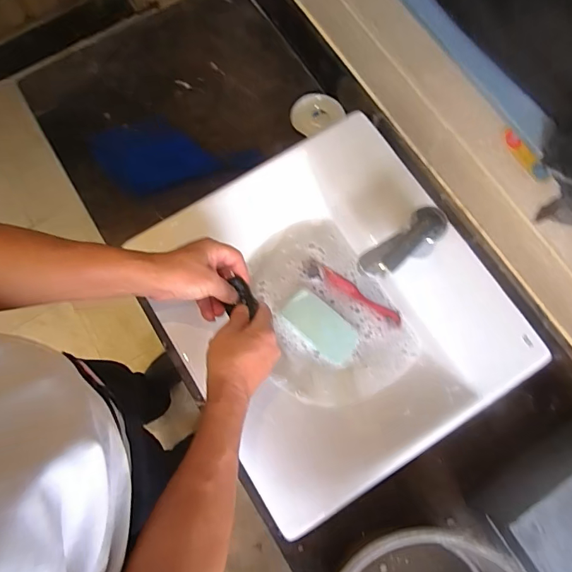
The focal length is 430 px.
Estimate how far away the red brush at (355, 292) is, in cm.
65.4
